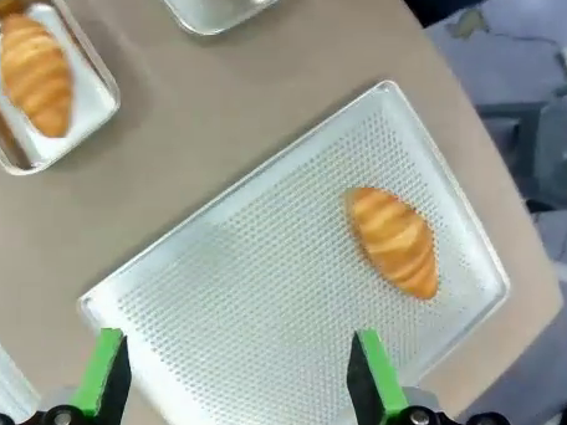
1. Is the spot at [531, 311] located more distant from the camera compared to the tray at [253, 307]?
yes
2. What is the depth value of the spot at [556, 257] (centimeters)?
156.7 cm
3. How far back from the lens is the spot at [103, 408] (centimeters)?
10.0 cm
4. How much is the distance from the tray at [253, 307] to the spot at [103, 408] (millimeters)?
363 mm
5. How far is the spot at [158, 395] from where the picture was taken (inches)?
17.3 in
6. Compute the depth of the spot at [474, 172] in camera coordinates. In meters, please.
0.512 m
